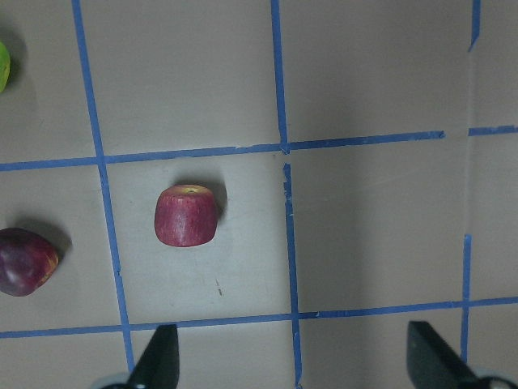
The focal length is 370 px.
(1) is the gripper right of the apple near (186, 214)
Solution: yep
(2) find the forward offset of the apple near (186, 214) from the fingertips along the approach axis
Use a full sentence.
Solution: The along-axis distance from the fingertips to the apple near (186, 214) works out to 28.1 centimeters.
